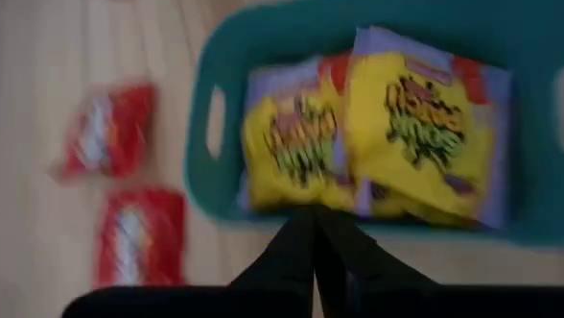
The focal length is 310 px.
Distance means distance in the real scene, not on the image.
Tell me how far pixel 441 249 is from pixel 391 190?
5.3 cm

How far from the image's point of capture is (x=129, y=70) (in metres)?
0.25

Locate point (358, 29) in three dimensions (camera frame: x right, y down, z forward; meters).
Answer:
(0.036, -0.061, 0.148)

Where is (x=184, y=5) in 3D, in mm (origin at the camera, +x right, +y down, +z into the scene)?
(-76, -120, 244)

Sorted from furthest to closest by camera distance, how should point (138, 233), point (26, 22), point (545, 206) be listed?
point (26, 22) → point (138, 233) → point (545, 206)

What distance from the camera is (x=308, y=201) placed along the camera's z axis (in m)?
0.14

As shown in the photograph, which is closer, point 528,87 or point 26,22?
point 528,87

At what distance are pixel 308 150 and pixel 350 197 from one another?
28 millimetres

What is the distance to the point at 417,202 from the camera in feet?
0.41

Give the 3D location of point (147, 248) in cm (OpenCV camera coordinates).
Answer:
(-8.2, 5.4, 18.7)

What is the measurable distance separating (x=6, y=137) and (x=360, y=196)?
0.32 metres

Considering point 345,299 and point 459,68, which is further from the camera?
point 459,68

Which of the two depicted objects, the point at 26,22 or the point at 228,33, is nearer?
the point at 228,33

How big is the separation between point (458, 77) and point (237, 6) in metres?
0.16

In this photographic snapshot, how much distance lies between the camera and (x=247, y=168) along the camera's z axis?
15.9 cm

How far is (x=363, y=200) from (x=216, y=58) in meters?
0.10

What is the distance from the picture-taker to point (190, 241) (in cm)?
19.3

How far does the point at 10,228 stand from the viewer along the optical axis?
0.24m

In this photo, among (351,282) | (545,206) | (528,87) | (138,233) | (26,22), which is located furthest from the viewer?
(26,22)

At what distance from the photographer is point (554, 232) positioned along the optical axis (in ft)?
0.34

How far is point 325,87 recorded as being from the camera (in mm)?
142

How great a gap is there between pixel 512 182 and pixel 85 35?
1.077 feet

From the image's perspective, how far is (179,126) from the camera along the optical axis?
0.712 ft
